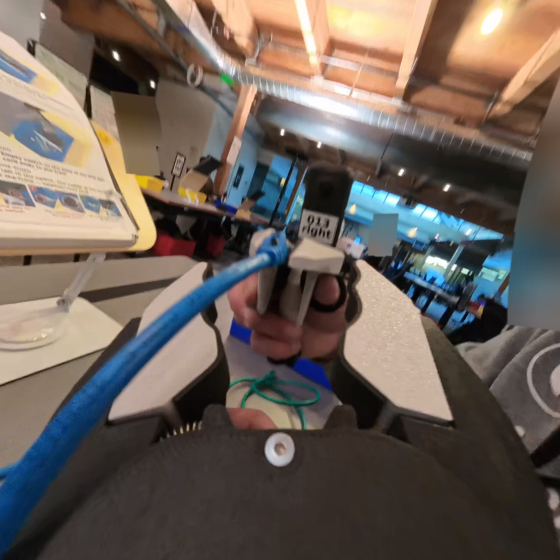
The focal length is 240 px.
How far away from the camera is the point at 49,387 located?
30.1cm

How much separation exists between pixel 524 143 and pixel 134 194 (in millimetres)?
4471

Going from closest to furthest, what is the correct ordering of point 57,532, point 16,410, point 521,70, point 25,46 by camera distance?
point 57,532, point 16,410, point 521,70, point 25,46

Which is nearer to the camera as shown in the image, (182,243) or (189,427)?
(189,427)

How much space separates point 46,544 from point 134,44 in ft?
23.620

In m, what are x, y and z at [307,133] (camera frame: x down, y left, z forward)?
(-2.594, -0.490, 4.287)

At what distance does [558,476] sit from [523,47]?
4.136m

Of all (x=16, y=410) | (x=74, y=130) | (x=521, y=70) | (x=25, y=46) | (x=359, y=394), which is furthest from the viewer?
(x=25, y=46)

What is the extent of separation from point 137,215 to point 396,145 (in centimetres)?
454.8

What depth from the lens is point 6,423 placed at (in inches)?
9.89

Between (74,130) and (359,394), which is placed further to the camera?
(74,130)

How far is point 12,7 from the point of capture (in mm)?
2870

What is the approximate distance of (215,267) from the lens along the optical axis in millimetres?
3292

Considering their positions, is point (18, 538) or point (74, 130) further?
point (74, 130)

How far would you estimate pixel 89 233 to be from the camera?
13.01 inches

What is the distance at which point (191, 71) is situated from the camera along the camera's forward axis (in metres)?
4.710

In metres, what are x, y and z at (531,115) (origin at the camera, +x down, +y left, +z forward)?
(-2.060, -3.152, 3.027)

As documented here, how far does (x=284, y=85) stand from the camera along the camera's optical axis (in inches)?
144.77

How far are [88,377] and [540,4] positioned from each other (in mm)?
3969

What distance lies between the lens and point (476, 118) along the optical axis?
3.434 meters

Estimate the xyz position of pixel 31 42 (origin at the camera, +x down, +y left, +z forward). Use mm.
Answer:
(-943, 990, 973)

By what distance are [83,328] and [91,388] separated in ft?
1.498

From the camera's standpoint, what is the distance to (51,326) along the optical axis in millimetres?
381
